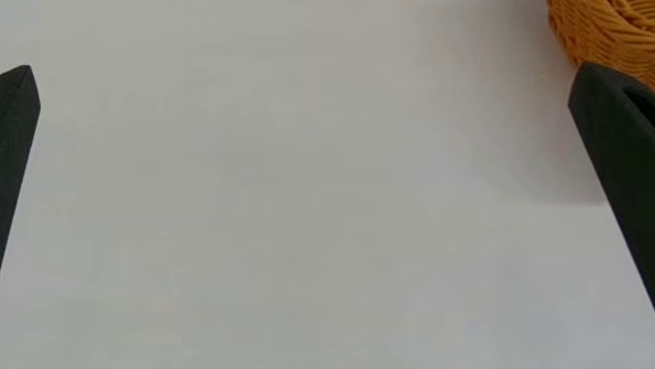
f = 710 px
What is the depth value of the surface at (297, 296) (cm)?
34.0 centimeters
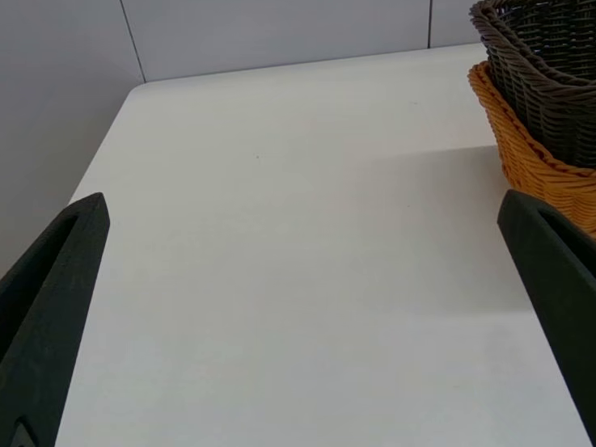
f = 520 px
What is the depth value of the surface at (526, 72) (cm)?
34.8 centimeters
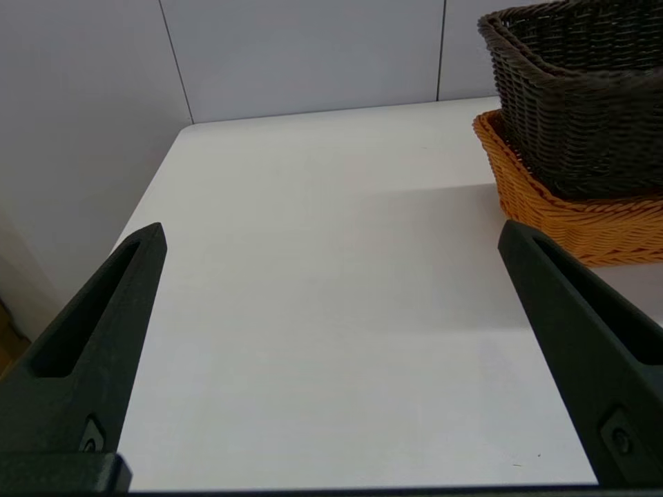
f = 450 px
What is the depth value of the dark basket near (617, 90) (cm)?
28.8 centimeters
